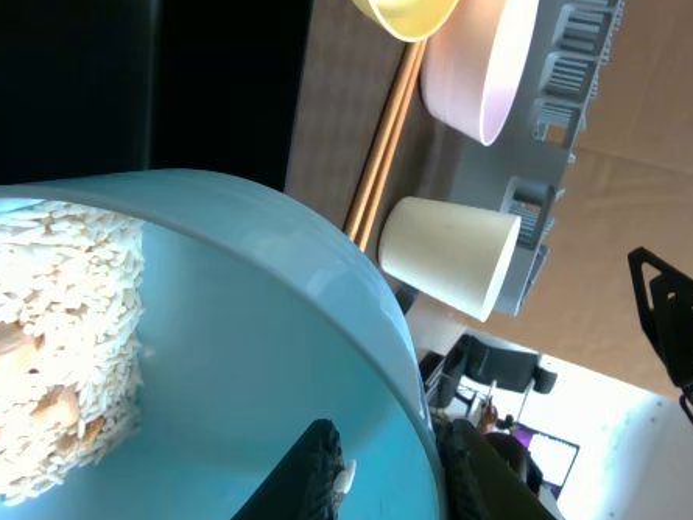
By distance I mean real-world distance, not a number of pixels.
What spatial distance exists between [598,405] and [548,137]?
2828mm

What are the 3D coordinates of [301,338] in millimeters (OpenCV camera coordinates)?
(-11, 20, 132)

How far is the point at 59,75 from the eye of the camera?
126 millimetres

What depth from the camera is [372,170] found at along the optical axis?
0.953ft

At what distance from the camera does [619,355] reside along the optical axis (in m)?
0.94

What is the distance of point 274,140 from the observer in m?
0.15

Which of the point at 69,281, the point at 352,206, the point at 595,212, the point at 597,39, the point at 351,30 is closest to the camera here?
the point at 69,281

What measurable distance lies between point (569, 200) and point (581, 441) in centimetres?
245.2

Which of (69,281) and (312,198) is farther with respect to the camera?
(312,198)

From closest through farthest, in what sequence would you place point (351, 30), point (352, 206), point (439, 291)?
1. point (351, 30)
2. point (352, 206)
3. point (439, 291)

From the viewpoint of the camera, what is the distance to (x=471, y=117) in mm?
307

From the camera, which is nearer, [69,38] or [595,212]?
[69,38]

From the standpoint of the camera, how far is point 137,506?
0.14m

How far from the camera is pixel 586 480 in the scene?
2.88 metres

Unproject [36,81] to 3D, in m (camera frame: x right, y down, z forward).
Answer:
(-0.071, -0.041, 0.122)

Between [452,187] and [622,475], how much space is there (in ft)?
10.01

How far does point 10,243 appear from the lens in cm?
10.8

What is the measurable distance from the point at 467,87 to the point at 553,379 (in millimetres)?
2856

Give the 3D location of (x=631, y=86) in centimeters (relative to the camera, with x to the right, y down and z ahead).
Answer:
(49.6, -30.2, 84.2)

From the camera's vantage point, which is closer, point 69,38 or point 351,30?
point 69,38

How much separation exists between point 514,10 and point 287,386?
0.33 metres

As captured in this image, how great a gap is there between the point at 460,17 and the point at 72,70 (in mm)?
226

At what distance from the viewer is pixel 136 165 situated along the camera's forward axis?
15.5cm
